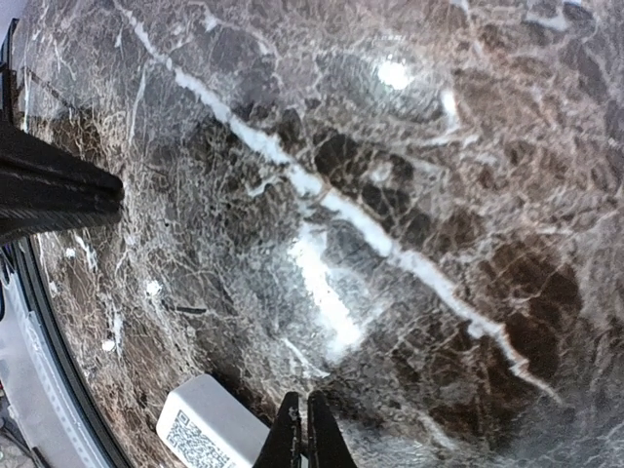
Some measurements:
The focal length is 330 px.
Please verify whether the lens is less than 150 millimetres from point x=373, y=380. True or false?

true

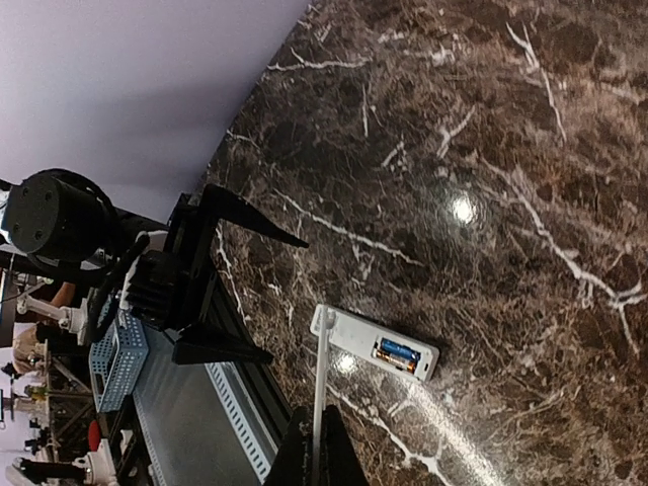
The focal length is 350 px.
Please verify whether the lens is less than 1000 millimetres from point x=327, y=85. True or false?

true

